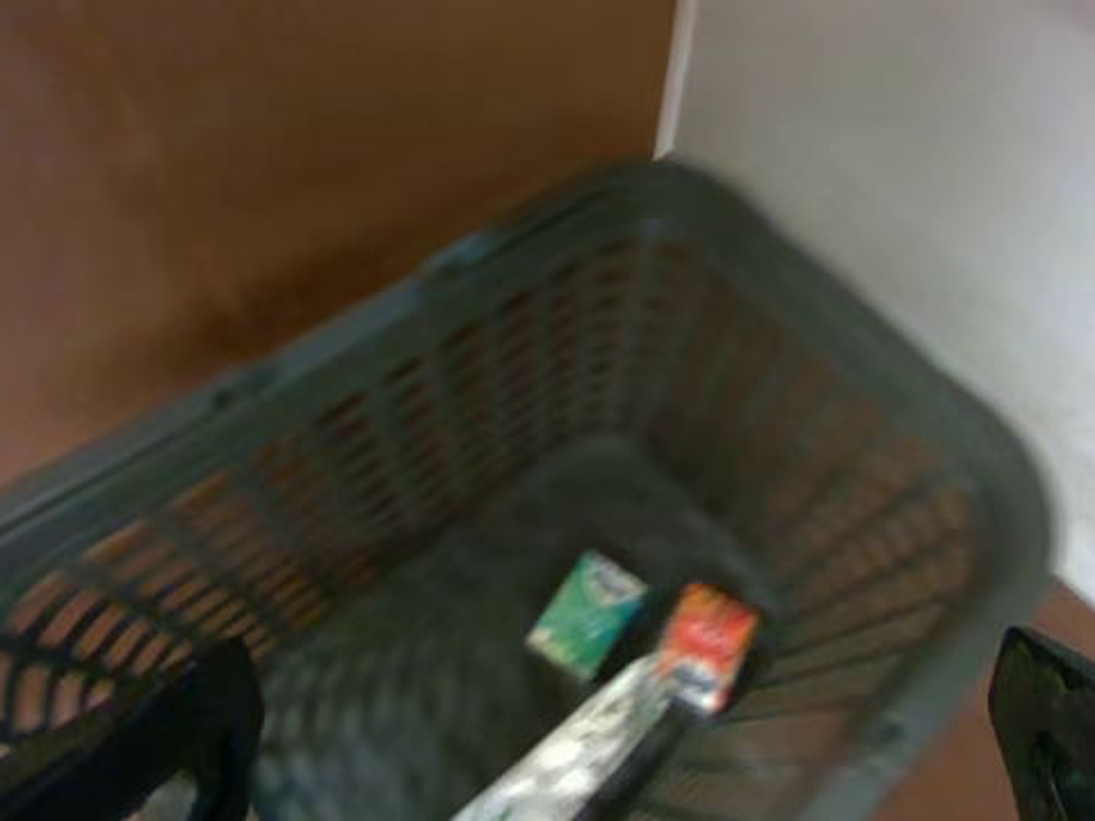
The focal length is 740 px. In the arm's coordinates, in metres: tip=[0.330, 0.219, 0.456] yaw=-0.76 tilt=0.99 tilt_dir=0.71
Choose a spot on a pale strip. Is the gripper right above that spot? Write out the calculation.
Pale strip: pixel (562, 765)
Going straight down, the gripper lands at: (523, 806)
Error right in the image ≈ 0.020 m
Error up in the image ≈ 0.020 m
Image right, in the arm's axes = (cos(yaw), sin(yaw)) = (cos(-0.76), sin(-0.76)) = (0.725, -0.689)
Image up, in the arm's axes = (-sin(yaw), cos(yaw)) = (0.689, 0.725)
Move = error right × image right + error up × image up = 0.020 × (0.725, -0.689) + 0.020 × (0.689, 0.725) = (0.028, 0.001) m
Goal = tip + move = (0.330, 0.219) + (0.028, 0.001) = (0.358, 0.220) m
Length of the move = √(0.028² + 0.001²) = 0.028 m
Lined up (within 0.02 m)? 0.028 ≥ 0.02, so no
